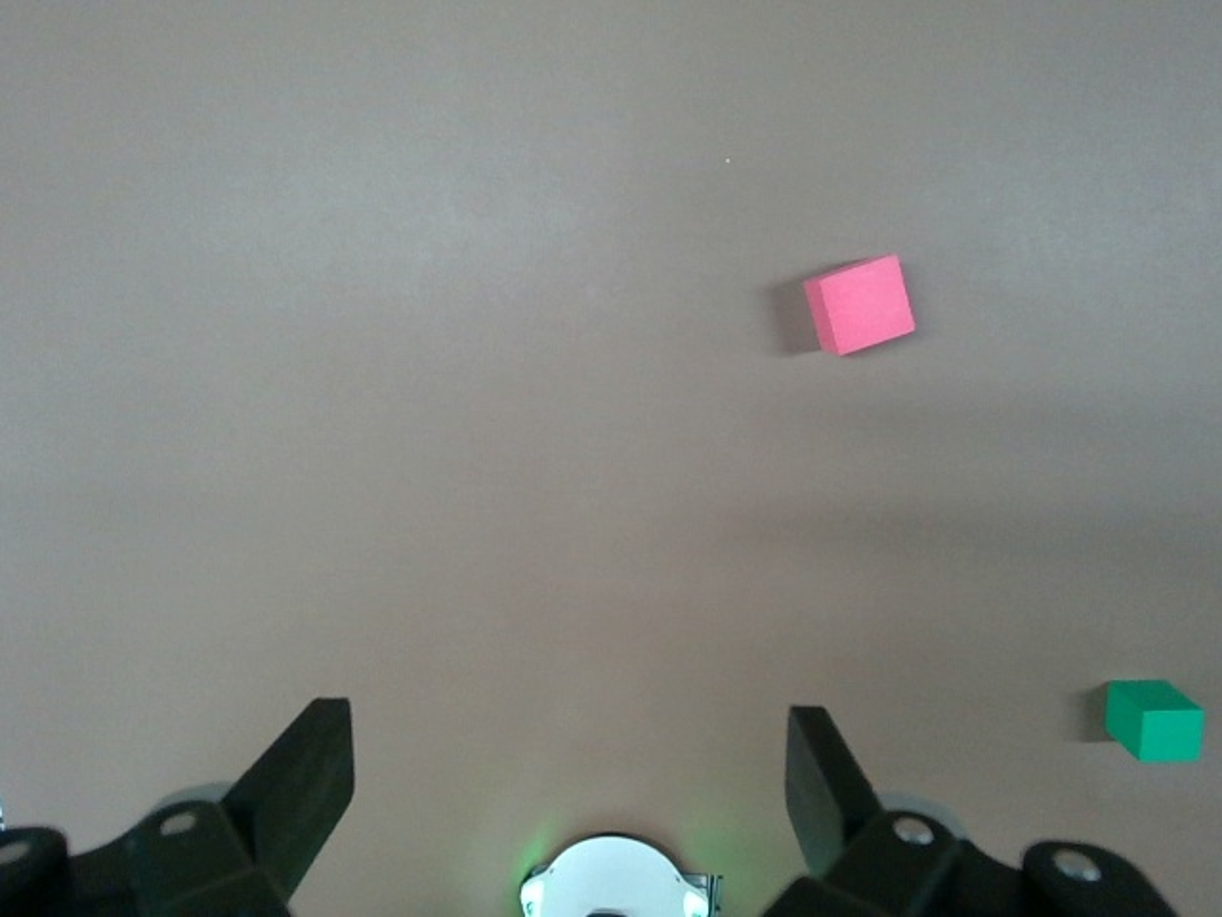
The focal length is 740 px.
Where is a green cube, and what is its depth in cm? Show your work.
Position in the image: (1152, 721)
Edge pixels: (1155, 681), (1155, 761)
Size in the image = 761 − 681 = 80 px
Real size ≈ 6.9 cm
Depth = focal length × real size / size in the image = 740 × 6.9 / 80 = 63.8 cm
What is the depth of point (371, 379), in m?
0.646
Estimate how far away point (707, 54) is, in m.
0.573
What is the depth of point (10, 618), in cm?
72.0
